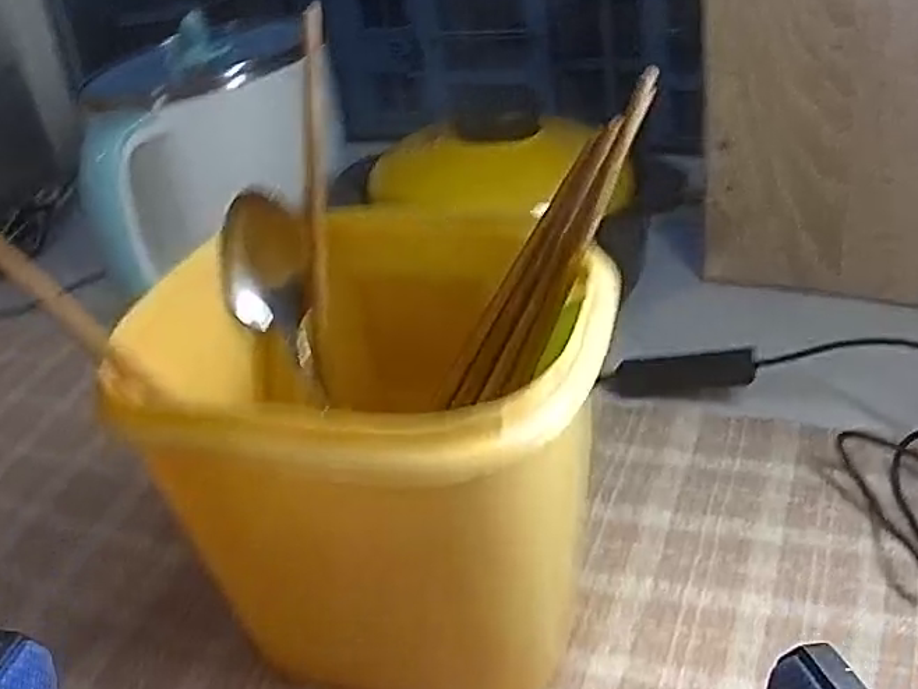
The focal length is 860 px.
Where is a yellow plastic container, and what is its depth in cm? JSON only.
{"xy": [392, 548], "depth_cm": 22.7}
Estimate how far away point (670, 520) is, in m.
0.345
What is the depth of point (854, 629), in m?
0.282
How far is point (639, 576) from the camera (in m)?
0.324
